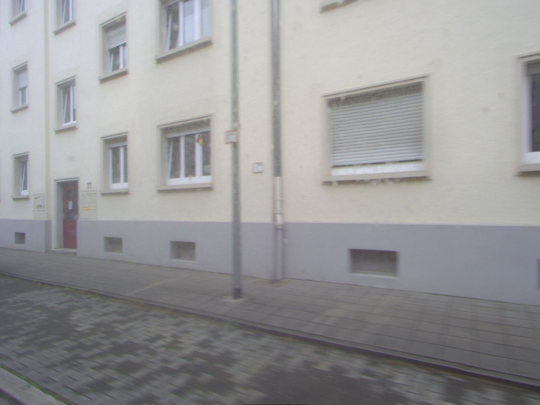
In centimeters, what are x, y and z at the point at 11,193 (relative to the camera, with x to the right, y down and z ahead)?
(-969, -32, 1258)

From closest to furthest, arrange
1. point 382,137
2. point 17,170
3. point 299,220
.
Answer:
point 382,137 → point 299,220 → point 17,170

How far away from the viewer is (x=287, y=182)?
21.4 ft

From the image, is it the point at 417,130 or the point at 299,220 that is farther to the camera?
the point at 299,220

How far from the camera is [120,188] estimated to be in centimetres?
933

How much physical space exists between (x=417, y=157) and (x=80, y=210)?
9640 millimetres

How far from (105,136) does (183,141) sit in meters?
2.86

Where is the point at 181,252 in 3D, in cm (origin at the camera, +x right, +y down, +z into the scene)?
(-211, 116, 800)

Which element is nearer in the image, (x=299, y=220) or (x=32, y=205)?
(x=299, y=220)

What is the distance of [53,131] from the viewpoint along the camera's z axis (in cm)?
1122

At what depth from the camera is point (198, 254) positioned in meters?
7.34

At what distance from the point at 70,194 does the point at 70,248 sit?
5.74 ft

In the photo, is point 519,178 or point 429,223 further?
point 429,223

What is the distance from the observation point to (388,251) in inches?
214

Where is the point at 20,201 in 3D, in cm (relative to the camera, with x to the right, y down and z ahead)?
(-904, -3, 1217)

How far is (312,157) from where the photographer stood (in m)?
6.25

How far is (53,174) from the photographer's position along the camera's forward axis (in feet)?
36.7

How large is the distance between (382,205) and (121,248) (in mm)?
7182

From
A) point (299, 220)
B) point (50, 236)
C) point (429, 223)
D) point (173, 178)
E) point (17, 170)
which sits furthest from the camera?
point (17, 170)

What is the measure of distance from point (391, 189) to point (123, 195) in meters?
6.91

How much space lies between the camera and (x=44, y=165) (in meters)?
11.3

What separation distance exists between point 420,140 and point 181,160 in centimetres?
527

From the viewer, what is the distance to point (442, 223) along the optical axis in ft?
16.6
